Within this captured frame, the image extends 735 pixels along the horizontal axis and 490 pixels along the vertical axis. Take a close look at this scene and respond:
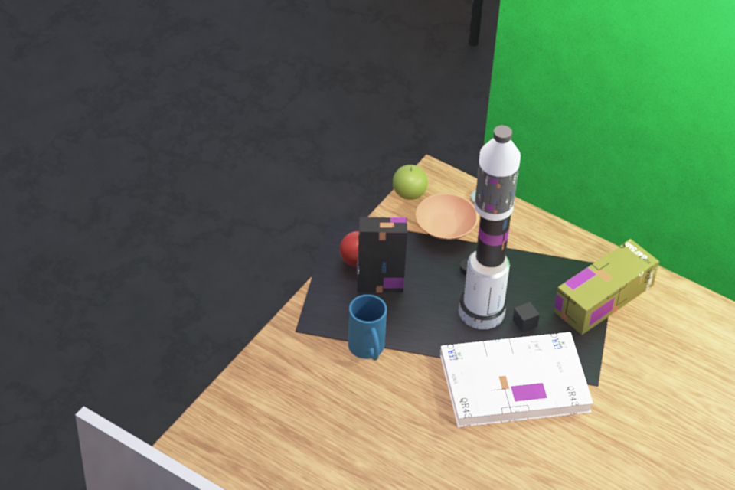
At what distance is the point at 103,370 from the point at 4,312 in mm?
295

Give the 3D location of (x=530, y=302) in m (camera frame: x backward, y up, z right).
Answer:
(-3.130, -0.105, 0.298)

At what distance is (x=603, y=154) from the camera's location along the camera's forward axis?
139.82 inches

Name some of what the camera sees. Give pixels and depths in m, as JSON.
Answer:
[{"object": "book", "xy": [515, 379], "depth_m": 3.015}, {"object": "box", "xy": [381, 254], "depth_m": 3.102}]

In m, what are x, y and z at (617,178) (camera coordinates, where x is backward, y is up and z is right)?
(-3.573, 0.139, 0.523)

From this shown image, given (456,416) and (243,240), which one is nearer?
(456,416)

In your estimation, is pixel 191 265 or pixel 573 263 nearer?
pixel 573 263

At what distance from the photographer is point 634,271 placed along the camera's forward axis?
3143 mm

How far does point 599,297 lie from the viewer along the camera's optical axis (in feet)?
10.159

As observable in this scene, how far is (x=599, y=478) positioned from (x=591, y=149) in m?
0.886

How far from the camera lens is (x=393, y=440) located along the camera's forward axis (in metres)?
2.951

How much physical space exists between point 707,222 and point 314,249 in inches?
40.30

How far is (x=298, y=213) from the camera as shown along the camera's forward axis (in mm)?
4185

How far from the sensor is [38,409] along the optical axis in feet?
12.311

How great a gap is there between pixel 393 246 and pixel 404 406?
0.966 ft

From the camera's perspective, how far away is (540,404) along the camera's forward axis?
9.771 feet

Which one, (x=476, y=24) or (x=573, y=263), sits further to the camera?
(x=476, y=24)

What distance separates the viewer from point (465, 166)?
431.8 centimetres
